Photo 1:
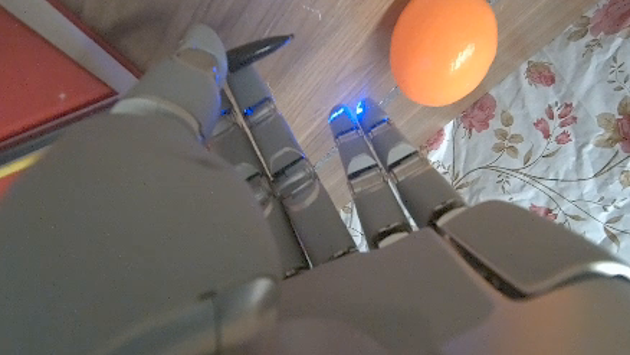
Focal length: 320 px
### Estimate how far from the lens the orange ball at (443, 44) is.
approx. 0.203 metres

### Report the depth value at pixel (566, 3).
approx. 0.378 metres

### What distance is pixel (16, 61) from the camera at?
approx. 0.106 metres

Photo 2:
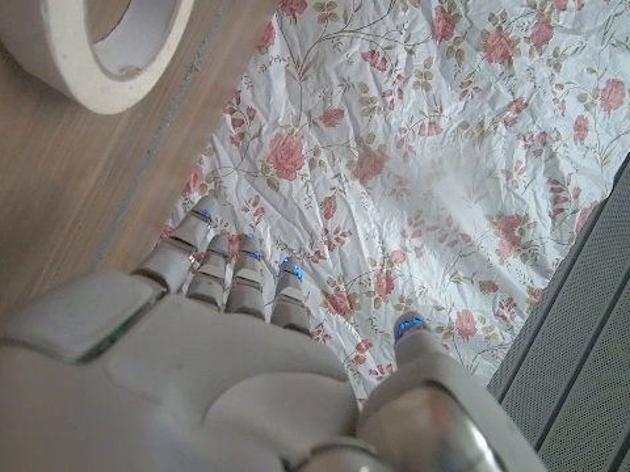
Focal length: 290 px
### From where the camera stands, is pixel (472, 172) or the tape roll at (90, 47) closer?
the tape roll at (90, 47)

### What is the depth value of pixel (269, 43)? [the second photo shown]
approx. 0.560 metres

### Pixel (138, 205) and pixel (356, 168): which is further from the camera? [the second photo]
pixel (356, 168)

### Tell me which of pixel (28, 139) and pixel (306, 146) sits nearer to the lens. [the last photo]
pixel (28, 139)

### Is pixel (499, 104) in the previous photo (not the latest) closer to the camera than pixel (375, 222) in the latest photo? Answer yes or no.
yes

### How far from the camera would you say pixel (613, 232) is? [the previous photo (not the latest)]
approx. 0.420 metres

